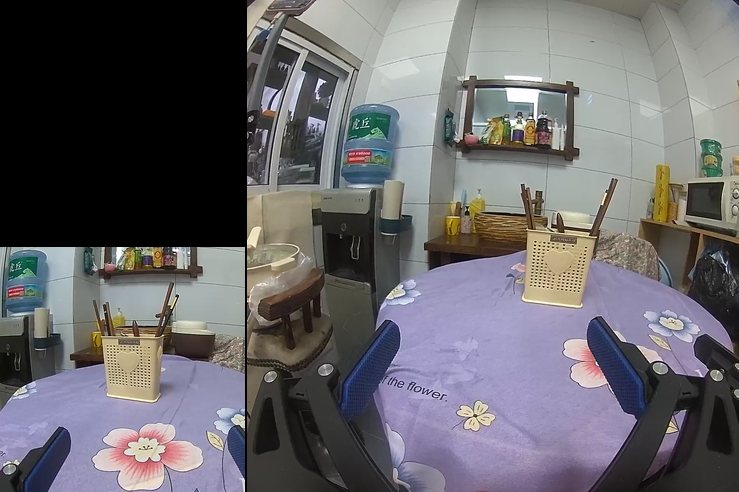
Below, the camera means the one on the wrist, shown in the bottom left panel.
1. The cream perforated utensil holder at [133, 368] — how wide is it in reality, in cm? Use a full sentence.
Side to side, the width of the cream perforated utensil holder at [133, 368] is about 13.7 centimetres.
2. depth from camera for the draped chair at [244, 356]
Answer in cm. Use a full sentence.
Seen from the camera, the draped chair at [244, 356] lies at a depth of 93.2 centimetres.
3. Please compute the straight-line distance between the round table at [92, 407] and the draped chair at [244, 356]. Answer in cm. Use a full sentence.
From the round table at [92, 407] to the draped chair at [244, 356] it is 81.8 centimetres.
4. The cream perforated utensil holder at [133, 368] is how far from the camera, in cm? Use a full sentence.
Measured from the camera, the cream perforated utensil holder at [133, 368] is 44.9 centimetres away.
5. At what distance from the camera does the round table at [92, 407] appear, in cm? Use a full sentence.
The z-distance from the camera to the round table at [92, 407] is 42.8 centimetres.
